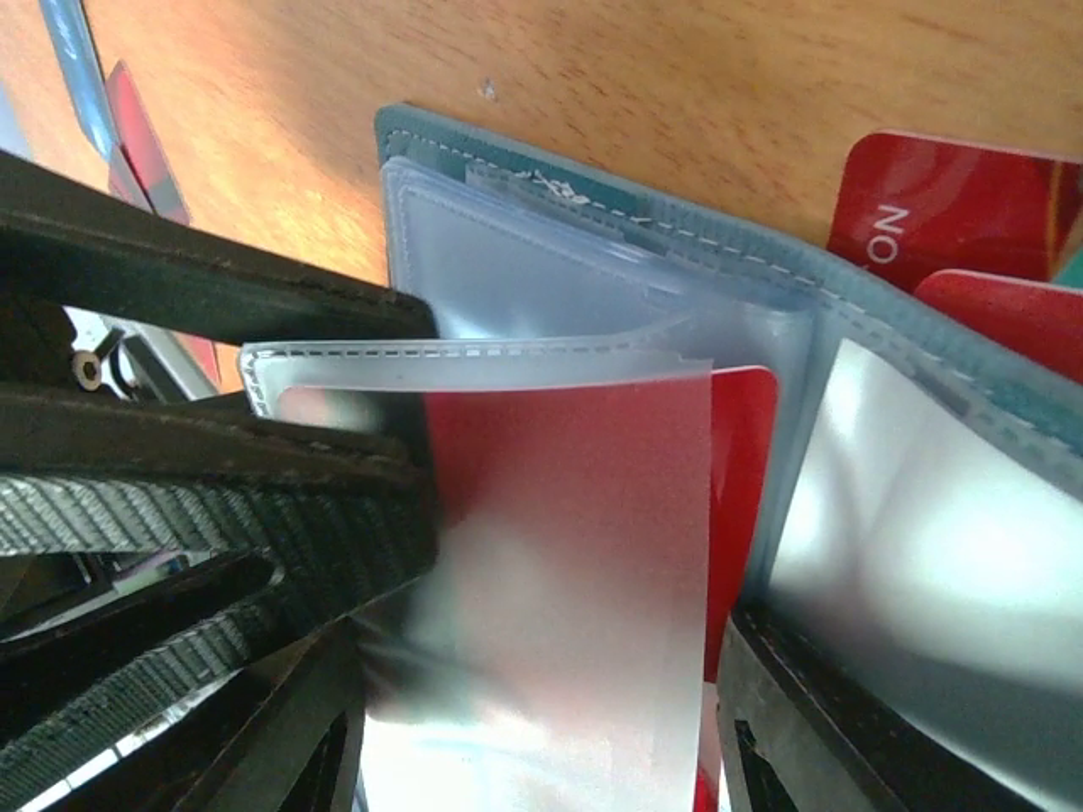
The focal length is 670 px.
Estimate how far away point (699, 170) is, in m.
0.075
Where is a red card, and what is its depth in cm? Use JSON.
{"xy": [926, 203], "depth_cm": 5.8}
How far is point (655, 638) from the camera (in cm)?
8.4
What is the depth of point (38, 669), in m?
0.073
